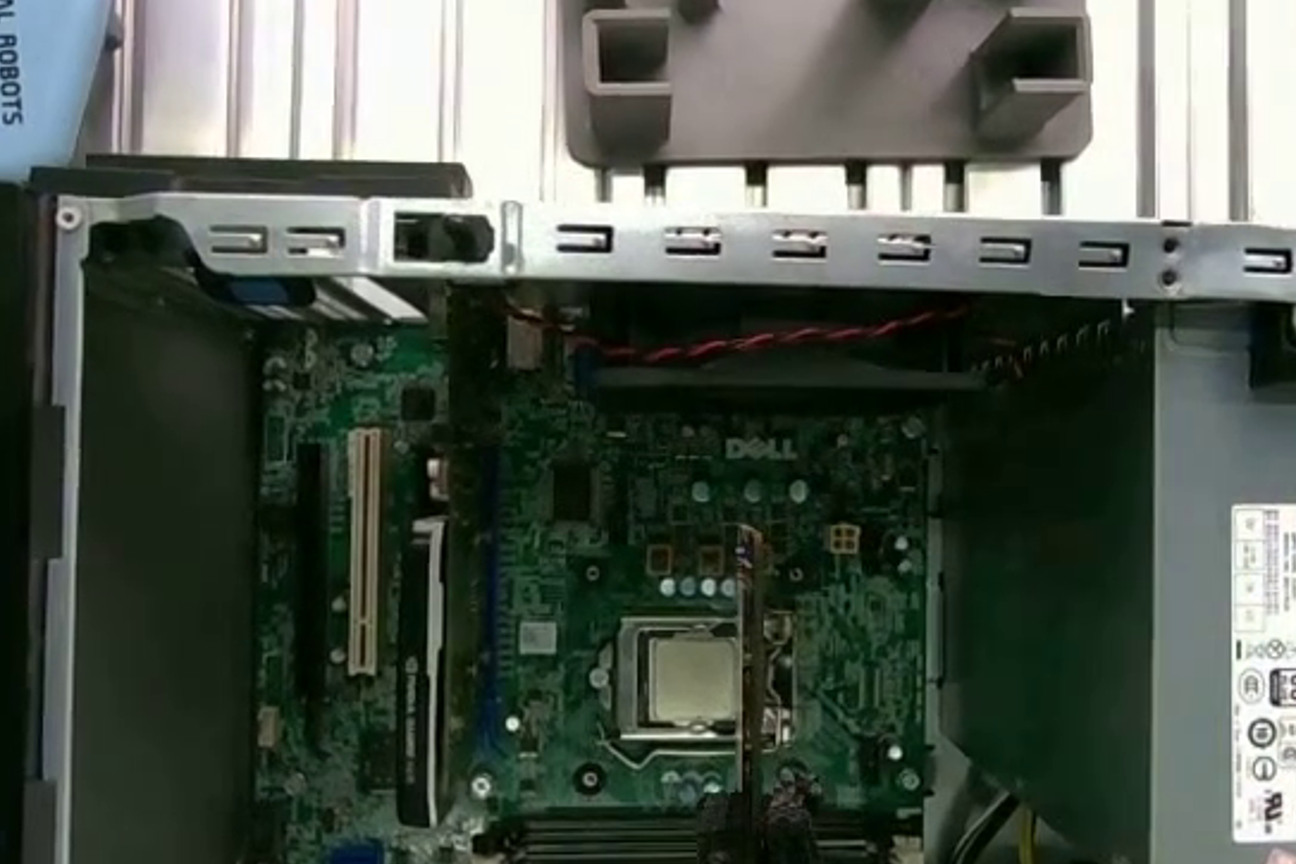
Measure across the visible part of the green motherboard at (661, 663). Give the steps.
True span ≈ 24.2 cm
Endpoints: (259, 653), (922, 671)
Span in the image = √((922 - 259)² + (671 - 653)²) = 663 px
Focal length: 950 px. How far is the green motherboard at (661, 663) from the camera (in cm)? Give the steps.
Distance from the camera = focal length × true span / span in the image = 950 × 24.2 / 663 = 34.7 cm
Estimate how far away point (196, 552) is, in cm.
29.5
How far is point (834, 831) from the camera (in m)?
0.350
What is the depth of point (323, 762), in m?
0.338
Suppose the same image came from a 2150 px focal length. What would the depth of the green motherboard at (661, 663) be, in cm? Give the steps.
Distance from the camera = focal length × true span / span in the image = 2150 × 24.2 / 663 = 78.5 cm
